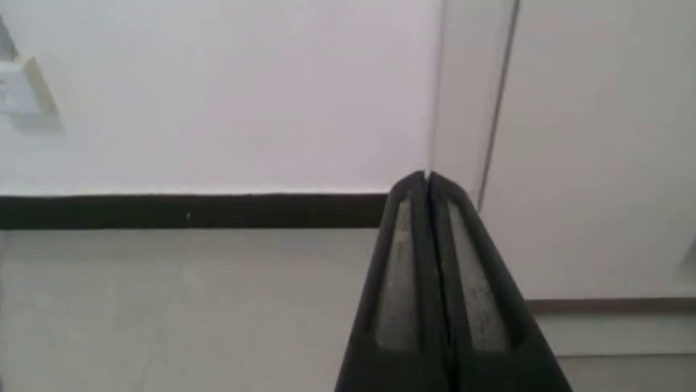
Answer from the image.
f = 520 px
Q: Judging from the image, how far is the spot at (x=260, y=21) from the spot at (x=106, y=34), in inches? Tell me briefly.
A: 6.3 in or so.
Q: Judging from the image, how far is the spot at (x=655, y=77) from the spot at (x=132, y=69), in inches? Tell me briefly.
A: 20.0 in or so.
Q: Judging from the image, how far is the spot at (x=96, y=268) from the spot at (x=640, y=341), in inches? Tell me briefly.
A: 26.6 in or so.
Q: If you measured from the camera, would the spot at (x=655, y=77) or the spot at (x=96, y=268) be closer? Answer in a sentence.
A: The closer one is the spot at (x=655, y=77).
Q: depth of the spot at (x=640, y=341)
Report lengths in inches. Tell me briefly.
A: Depth: 22.8 in.
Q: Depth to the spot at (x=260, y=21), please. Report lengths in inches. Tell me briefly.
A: Approximately 21.5 in.
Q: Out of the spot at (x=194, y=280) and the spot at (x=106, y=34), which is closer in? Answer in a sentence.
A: The spot at (x=106, y=34) is in front.
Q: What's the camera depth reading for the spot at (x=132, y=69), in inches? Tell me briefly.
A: Roughly 22.8 in from the viewpoint.
